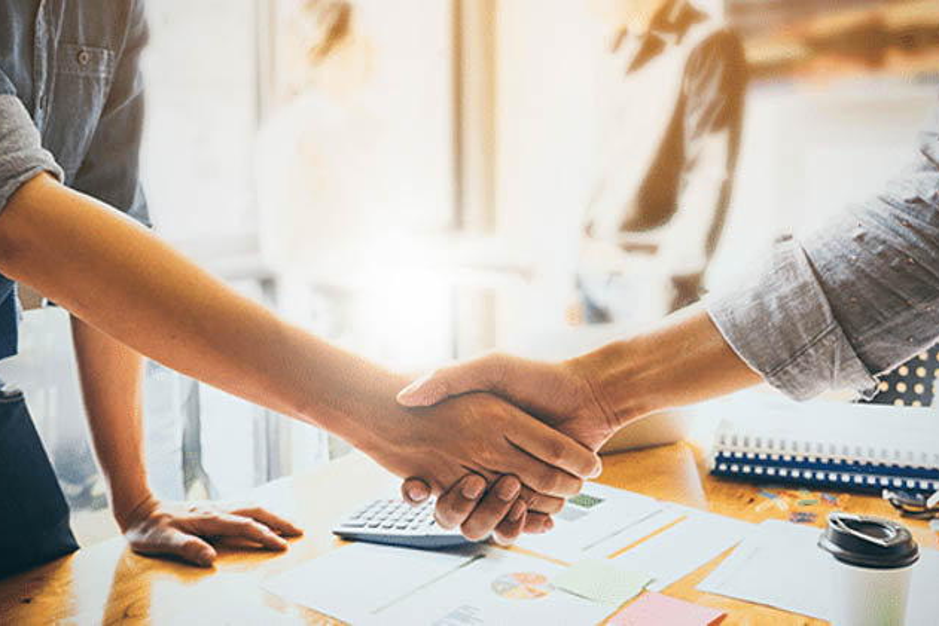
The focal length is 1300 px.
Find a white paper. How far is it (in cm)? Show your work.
Pixel: (598, 524)
Opposite edges: (517, 544), (674, 504)
Apparent size = sqrt((674 - 517)^2 + (544 - 504)^2) = 162 px
Actual size ≈ 16.5 cm
Depth = focal length * actual size / apparent size = 1300 * 16.5 / 162 = 132.4 cm
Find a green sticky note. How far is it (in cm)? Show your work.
Pixel: (601, 582)
Opposite edges: (555, 580), (648, 583)
Apparent size = sqrt((648 - 555)^2 + (583 - 580)^2) = 93 px
Actual size ≈ 8.3 cm
Depth = focal length * actual size / apparent size = 1300 * 8.3 / 93 = 116.0 cm
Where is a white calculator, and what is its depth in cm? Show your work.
Pixel: (398, 525)
Opposite edges: (340, 522), (473, 541)
Apparent size = sqrt((473 - 340)^2 + (541 - 522)^2) = 134 px
Actual size ≈ 13.4 cm
Depth = focal length * actual size / apparent size = 1300 * 13.4 / 134 = 130.0 cm
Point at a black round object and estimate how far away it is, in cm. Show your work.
Pixel: (868, 541)
Opposite edges: (823, 533), (917, 552)
Apparent size = sqrt((917 - 823)^2 + (552 - 533)^2) = 96 px
Actual size ≈ 7.6 cm
Depth = focal length * actual size / apparent size = 1300 * 7.6 / 96 = 102.9 cm
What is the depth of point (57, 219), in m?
1.088
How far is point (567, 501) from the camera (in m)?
1.387
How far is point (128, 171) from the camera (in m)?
1.433
